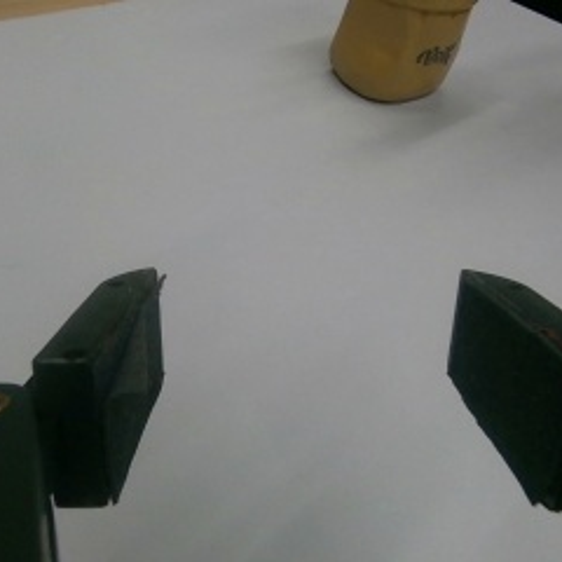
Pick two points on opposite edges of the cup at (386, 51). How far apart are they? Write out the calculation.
Actual size ≈ 8.2 cm
Edges: (331, 51), (457, 51)
Apparent size = 457 − 331 = 126 px
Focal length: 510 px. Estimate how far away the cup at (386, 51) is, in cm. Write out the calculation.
Depth = focal length × actual size / apparent size = 510 × 8.2 / 126 = 33.2 cm
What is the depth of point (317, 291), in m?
0.223
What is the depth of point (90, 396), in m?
0.070
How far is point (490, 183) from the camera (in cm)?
29.9
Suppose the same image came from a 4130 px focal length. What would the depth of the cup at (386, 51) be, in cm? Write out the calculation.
Depth = focal length × actual size / apparent size = 4130 × 8.2 / 126 = 268.8 cm
